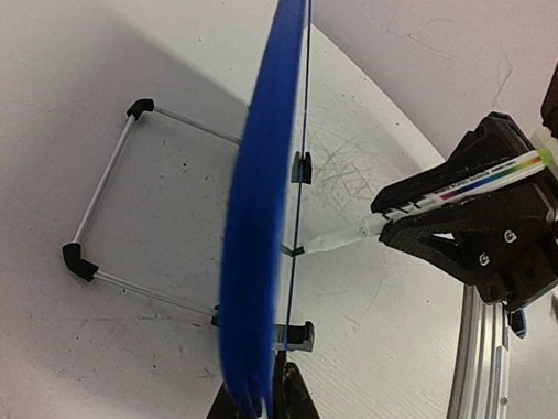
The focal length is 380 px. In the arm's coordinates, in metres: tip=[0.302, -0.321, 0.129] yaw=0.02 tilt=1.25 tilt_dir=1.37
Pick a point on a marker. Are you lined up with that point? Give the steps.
Marker: at (531, 163)
Going straight down, the gripper lands at: (141, 412)
Offset right in the image ≈ 0.103 m
Offset up in the image ≈ 0.081 m
Image right, in the arm's axes = (cos(yaw), sin(yaw)) = (cos(0.02), sin(0.02)) = (1.000, 0.020)
Image up, in the arm's axes = (-sin(yaw), cos(yaw)) = (-0.020, 1.000)
Move = offset right * image right + offset up * image up = 0.103 * (1.000, 0.020) + 0.081 * (-0.020, 1.000) = (0.101, 0.083) m
Target = tip + move = (0.302, -0.321) + (0.101, 0.083) = (0.403, -0.238) m
Length of the move = sqrt(0.101^2 + 0.083^2) = 0.131 m
Lined up (within 0.02 m)? 0.131 >= 0.02, so no
